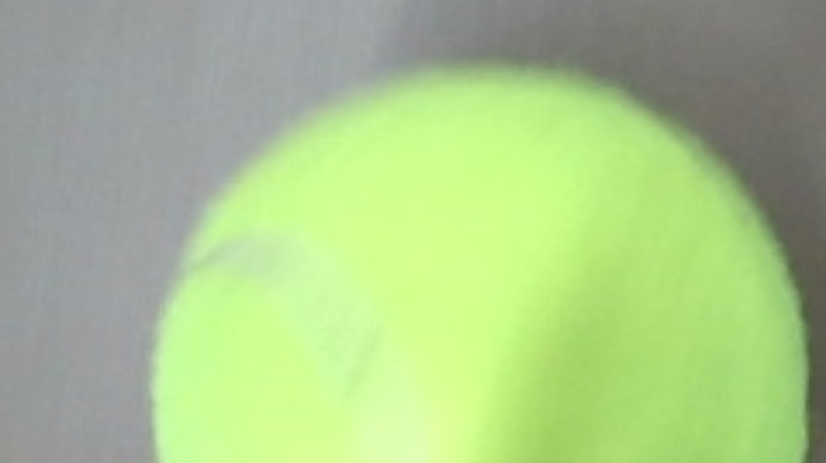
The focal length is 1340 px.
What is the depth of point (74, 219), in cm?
17.6
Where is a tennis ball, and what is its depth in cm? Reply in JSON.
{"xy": [482, 343], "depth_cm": 12.4}
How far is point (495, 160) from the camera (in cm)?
13.2
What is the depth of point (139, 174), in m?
0.175
